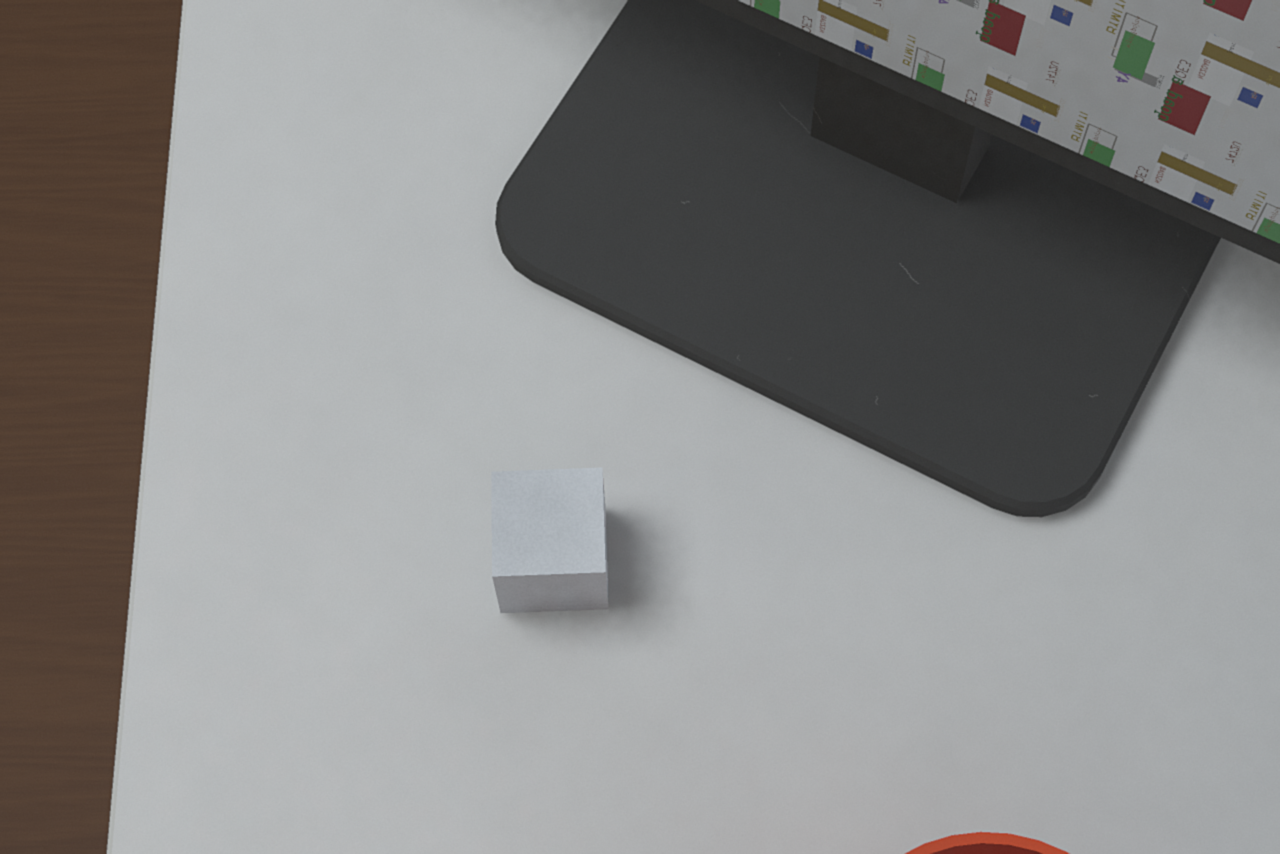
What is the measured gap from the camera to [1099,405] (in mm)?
675

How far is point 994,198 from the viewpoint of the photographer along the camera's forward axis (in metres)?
0.706

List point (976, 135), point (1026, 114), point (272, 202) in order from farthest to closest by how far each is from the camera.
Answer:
point (272, 202) → point (976, 135) → point (1026, 114)

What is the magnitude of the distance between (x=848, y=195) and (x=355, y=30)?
0.187 metres

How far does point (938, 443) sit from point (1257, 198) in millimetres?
128

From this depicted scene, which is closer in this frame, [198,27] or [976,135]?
[976,135]

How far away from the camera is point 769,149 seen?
71.5 centimetres

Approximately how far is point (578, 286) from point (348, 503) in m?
0.104

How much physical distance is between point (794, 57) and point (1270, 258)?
0.187m

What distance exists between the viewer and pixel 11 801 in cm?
151.8

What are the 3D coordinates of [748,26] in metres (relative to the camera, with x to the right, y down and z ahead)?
(0.038, -0.140, 0.735)

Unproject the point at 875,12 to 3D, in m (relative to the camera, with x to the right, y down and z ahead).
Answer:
(0.069, -0.122, 0.620)

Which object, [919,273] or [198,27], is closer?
[919,273]

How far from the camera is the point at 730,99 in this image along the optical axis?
2.373ft

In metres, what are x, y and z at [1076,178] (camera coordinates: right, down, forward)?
(0.147, -0.084, 0.709)

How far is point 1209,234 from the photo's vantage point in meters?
0.699

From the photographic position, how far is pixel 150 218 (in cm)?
171.2

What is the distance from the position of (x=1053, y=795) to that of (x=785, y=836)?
8.2 centimetres

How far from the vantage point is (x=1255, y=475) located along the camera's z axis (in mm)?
675

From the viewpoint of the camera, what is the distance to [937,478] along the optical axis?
2.203 feet

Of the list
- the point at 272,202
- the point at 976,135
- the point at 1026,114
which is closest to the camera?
the point at 1026,114

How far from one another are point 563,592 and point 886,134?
0.186 m
